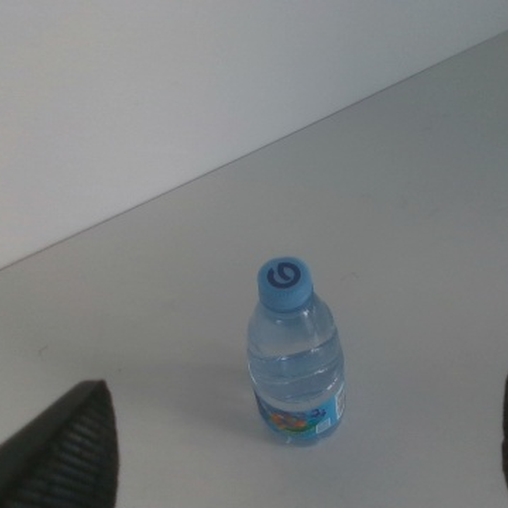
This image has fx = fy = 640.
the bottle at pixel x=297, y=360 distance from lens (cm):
39.4
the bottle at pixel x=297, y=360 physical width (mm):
60
